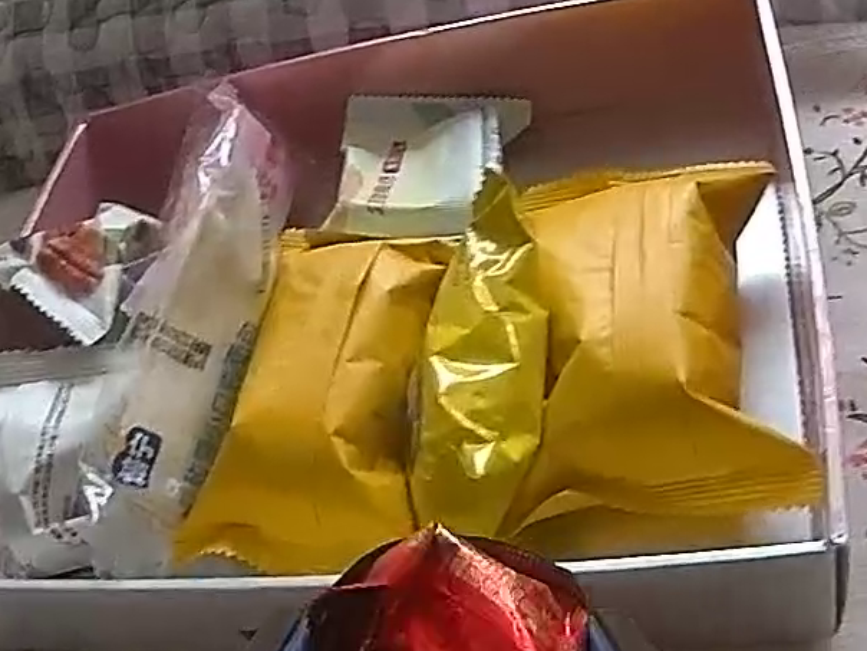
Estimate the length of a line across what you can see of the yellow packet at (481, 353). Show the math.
True span ~ 2.7 cm
Opposite edges: (423, 349), (546, 359)
Span in pixels = sqrt((546 - 423)**2 + (359 - 349)**2) = 123 px
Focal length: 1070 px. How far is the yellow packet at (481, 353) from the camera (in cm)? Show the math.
Depth = focal length * true span / span in pixels = 1070 * 2.7 / 123 = 23.5 cm
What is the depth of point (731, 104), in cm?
32.3
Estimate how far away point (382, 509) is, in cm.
24.3
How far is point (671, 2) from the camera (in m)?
0.310
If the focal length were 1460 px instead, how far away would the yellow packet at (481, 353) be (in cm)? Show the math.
Depth = focal length * true span / span in pixels = 1460 * 2.7 / 123 = 32.0 cm
